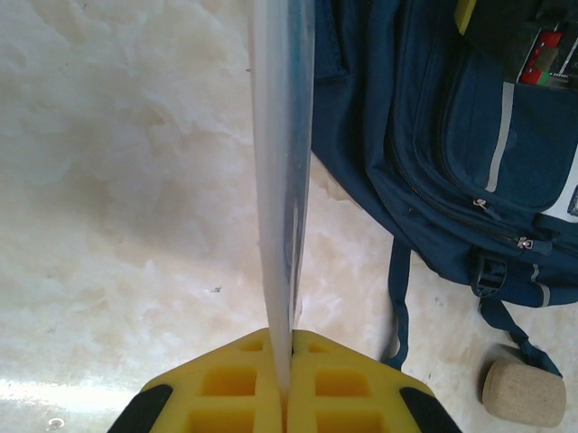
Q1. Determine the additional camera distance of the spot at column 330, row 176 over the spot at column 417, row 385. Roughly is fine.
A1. 21 centimetres

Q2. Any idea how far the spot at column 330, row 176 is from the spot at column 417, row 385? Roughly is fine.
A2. 22 centimetres

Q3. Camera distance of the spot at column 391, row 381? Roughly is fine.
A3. 6 centimetres

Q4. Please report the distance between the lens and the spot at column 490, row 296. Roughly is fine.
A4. 32 centimetres

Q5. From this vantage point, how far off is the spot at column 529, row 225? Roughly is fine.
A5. 29 centimetres

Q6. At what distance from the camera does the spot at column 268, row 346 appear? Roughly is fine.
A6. 8 centimetres

